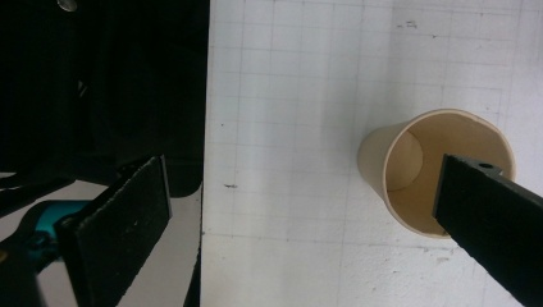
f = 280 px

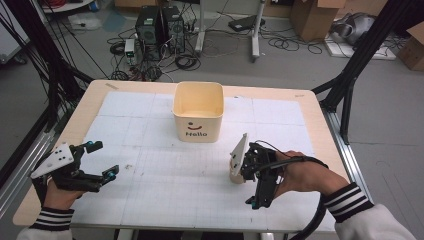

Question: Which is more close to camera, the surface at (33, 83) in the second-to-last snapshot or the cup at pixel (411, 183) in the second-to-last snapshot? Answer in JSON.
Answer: {"result": "cup at pixel (411, 183) in the second-to-last snapshot"}

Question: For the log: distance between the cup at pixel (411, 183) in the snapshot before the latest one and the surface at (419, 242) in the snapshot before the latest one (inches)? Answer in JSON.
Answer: {"result_in": 2.1}

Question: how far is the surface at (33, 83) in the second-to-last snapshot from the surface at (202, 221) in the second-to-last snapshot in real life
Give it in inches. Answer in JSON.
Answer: {"result_in": 10.1}

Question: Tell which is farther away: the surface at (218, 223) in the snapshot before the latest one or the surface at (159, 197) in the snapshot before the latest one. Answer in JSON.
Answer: {"result": "surface at (218, 223) in the snapshot before the latest one"}

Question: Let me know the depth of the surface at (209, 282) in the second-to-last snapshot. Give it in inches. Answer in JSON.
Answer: {"result_in": 9.6}

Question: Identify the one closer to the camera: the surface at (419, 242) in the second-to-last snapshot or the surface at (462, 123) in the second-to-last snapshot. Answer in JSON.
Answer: {"result": "surface at (462, 123) in the second-to-last snapshot"}

